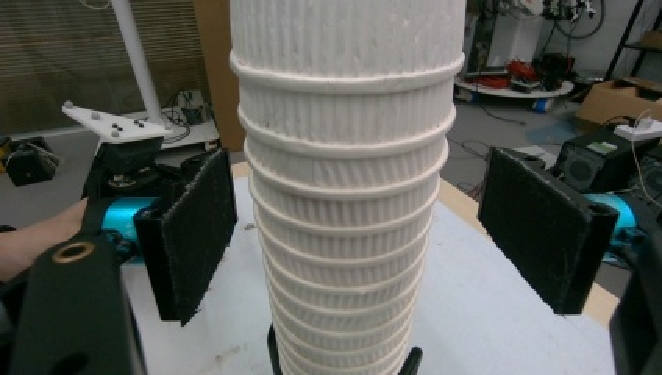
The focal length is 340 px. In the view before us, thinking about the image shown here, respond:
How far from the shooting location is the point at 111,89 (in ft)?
7.830

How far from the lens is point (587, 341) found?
0.341 metres

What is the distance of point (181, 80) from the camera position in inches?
98.35

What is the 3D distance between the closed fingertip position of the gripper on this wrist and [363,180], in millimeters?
11

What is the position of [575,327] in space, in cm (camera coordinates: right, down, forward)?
(25.8, 14.8, 35.5)

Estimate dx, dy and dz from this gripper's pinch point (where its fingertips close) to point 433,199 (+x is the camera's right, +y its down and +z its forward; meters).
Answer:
(0.030, -0.002, 0.015)

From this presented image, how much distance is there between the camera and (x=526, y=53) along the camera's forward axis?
2922 mm

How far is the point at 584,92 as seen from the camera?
9.103ft

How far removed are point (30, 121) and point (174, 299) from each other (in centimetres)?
299.7

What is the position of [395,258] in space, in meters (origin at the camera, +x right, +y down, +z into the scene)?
(0.025, 0.027, 0.128)

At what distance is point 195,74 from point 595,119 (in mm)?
2864

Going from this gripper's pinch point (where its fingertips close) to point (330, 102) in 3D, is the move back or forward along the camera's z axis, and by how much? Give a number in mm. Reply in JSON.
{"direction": "back", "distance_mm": 18}

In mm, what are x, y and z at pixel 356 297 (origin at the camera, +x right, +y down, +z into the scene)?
(10, 44, 134)

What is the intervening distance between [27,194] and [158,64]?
3.894 ft

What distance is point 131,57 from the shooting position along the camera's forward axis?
1.809m

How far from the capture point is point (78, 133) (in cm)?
229.6

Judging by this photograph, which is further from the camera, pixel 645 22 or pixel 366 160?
pixel 645 22

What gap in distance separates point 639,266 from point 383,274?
78 millimetres

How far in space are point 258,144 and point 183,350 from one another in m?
0.320

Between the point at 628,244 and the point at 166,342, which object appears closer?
the point at 628,244

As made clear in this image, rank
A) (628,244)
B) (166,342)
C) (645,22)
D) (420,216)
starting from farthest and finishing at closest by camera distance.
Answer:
(645,22) > (166,342) > (420,216) > (628,244)

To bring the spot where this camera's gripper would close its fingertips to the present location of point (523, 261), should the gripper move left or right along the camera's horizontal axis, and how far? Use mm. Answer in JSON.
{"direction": "right", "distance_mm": 44}

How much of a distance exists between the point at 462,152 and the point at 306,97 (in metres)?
2.223

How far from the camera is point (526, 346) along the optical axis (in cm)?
33.8

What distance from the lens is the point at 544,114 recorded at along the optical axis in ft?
8.692

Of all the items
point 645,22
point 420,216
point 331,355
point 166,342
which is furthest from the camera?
point 645,22
